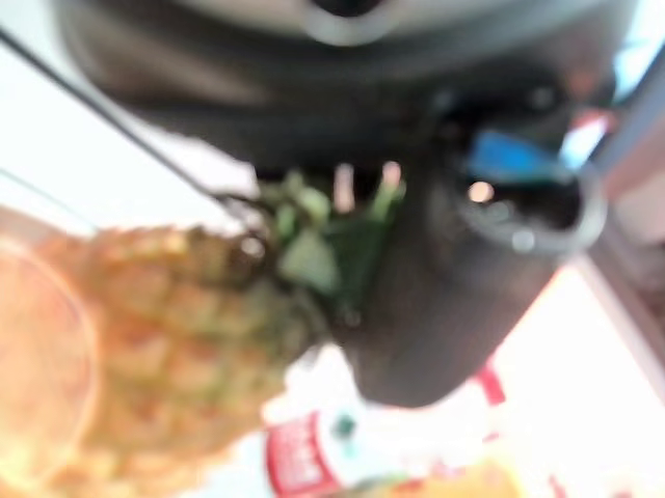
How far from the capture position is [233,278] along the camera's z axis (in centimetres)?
7.2

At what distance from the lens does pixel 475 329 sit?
4.9cm

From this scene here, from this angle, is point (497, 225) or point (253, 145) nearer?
point (497, 225)

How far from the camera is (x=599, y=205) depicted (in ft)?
0.139

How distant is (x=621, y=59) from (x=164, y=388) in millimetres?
91

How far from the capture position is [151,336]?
61 millimetres

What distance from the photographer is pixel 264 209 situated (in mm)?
77

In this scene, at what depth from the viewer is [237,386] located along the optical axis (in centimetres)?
6.5

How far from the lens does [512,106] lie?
0.147 feet

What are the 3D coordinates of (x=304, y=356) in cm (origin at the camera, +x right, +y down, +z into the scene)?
(-0.9, 2.1, 7.1)

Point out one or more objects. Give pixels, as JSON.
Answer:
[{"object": "plate", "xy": [42, 375]}, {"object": "red can", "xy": [313, 457]}]

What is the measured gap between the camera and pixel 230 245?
0.246ft

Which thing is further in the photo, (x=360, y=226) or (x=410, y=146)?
(x=360, y=226)

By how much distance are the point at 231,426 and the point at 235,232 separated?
43 millimetres

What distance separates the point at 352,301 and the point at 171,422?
1.71 inches

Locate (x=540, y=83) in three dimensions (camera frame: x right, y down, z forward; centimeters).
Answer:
(2.6, -2.4, 4.2)
